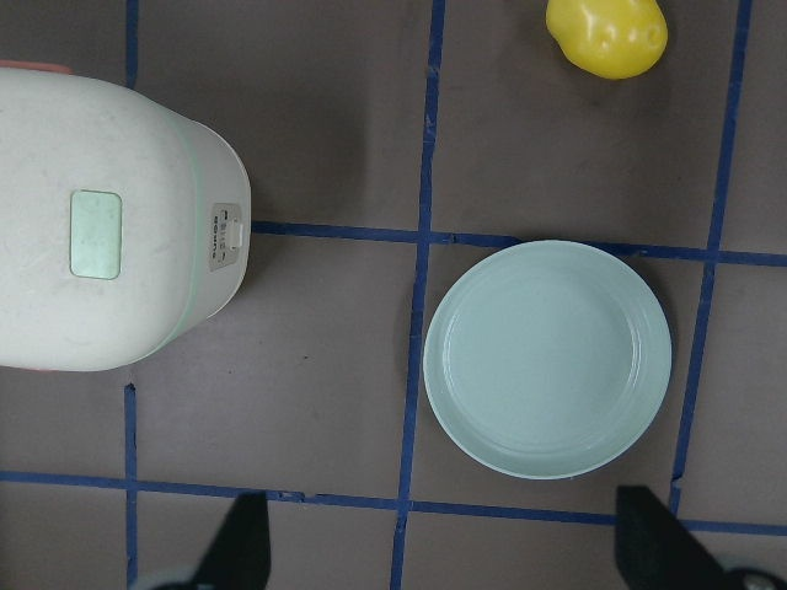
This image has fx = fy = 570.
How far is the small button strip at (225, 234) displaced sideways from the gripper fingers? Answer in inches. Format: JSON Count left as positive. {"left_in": 5.0}
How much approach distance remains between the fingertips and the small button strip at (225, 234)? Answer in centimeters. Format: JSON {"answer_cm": 23.2}
